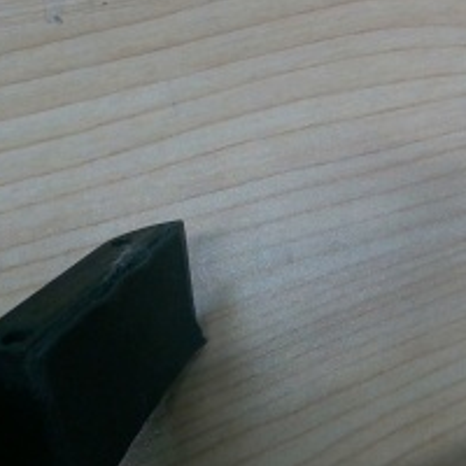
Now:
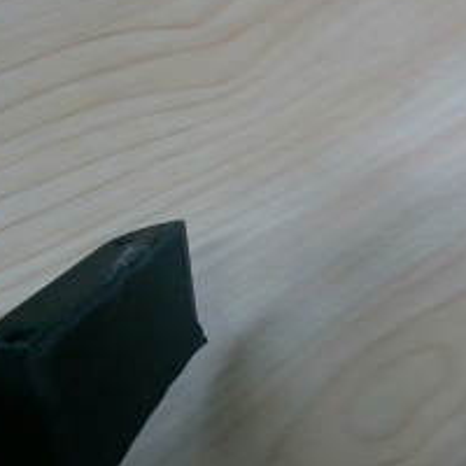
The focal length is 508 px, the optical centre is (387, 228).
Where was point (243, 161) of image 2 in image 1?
out of view
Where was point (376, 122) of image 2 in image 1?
out of view
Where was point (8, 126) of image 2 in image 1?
[307, 30]
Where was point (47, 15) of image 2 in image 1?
out of view
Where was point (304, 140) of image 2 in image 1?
out of view
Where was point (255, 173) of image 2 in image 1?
out of view
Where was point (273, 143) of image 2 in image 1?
out of view
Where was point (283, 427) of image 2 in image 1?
out of view
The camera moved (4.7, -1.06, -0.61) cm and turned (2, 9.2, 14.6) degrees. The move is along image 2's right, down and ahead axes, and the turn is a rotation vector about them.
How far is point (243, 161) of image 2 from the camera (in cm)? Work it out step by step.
Same point in image 1: out of view, so can't triangulate
Depth: about 12.9 cm
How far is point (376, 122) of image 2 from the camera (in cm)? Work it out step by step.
Same point in image 1: out of view, so can't triangulate
Depth: about 13.6 cm
